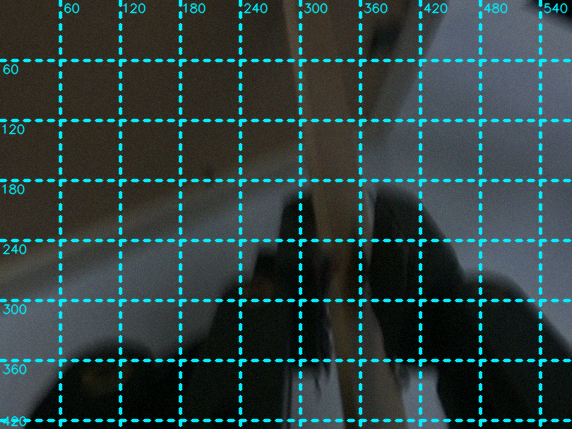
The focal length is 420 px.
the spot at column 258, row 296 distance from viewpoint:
7.1 cm
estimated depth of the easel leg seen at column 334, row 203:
9.3 cm
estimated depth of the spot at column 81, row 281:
19.2 cm
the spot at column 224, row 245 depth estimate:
20.9 cm
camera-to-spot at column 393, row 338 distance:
8.2 cm
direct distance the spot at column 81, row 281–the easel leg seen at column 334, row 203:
14.7 cm
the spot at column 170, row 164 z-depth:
18.3 cm
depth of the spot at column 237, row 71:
16.5 cm
